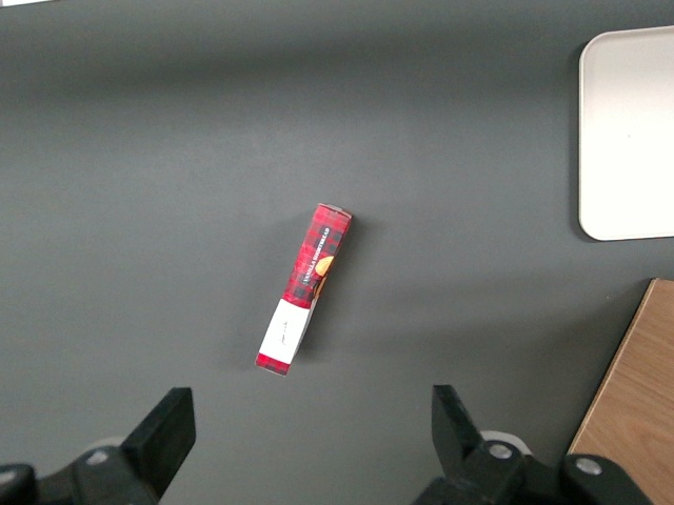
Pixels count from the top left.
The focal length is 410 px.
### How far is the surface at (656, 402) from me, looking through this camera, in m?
0.486 m

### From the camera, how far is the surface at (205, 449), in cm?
61.4 cm

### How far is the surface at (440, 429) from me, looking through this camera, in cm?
12.6 cm

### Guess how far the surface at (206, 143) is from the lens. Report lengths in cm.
54.5 cm

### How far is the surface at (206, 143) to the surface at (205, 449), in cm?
44.9 cm

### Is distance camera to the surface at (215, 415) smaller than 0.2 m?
no

